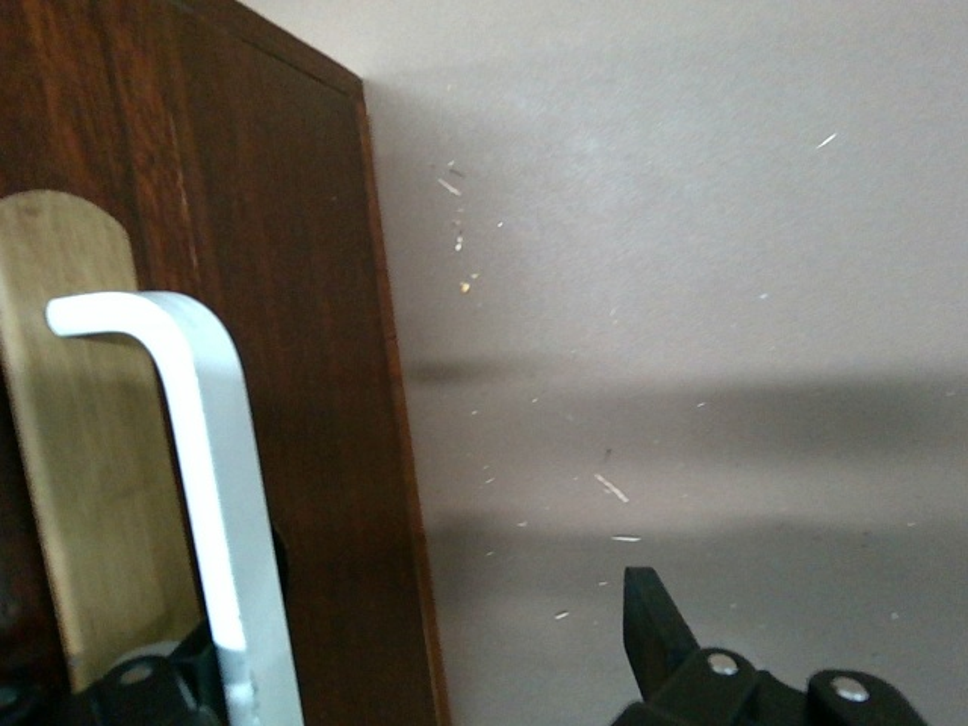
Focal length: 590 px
Input: how far left-right is the matt pale wood strip at (82,394) relative to the hand
Tell me briefly.
Output: From here, 0.072 m to the left.
Input: the move, not forward, that aims the claw at the smooth white U-shaped bar handle at (189,344)? Tell me briefly.
Output: Move 0.046 m to the left and 0.072 m up.
Input: State the up/down offset of the matt pale wood strip at (82,394) from the gripper's pointing line in the gripper's frame. Tell me briefly.
Output: Offset is 0.061 m up.
